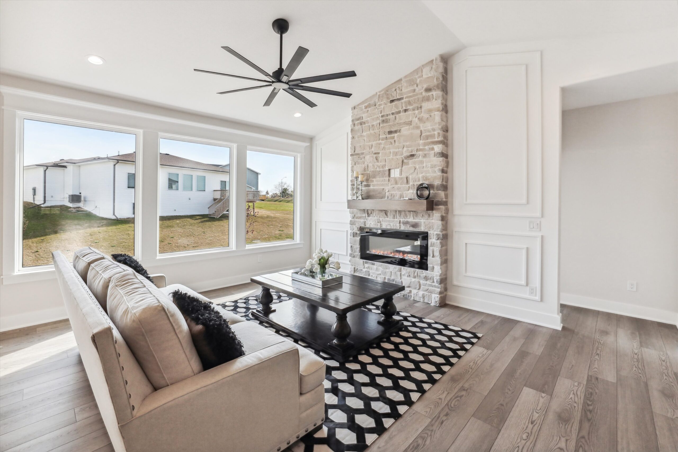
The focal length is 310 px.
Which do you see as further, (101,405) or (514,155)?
(514,155)

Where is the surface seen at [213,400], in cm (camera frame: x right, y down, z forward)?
(-52, 72, 127)

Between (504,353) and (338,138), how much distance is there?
162 inches

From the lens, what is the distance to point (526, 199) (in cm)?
342

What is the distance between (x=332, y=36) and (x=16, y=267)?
4.15m

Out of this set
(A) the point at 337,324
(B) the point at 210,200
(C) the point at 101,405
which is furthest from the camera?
(B) the point at 210,200

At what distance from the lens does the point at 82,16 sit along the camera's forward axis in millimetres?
2500

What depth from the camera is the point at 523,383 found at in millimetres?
2244

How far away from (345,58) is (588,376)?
12.6ft

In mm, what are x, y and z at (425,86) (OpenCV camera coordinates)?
(1132, -1823, 4027)

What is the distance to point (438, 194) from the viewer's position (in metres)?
3.97

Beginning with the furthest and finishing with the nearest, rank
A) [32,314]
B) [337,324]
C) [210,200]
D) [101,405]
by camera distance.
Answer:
[210,200]
[32,314]
[337,324]
[101,405]

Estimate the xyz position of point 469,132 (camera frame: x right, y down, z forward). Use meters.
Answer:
(1.63, -1.16, 3.84)

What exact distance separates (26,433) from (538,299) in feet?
14.2

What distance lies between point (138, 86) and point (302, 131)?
8.83 ft

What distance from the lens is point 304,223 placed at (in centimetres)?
602

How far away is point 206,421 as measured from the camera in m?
1.27

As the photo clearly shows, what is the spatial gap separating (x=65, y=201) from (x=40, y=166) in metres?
0.43

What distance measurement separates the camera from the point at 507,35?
3.33 m

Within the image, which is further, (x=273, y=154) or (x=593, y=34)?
(x=273, y=154)

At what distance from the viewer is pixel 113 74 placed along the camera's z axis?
3.30 metres

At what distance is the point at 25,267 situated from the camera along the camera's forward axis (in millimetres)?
3375

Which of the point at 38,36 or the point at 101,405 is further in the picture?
the point at 38,36
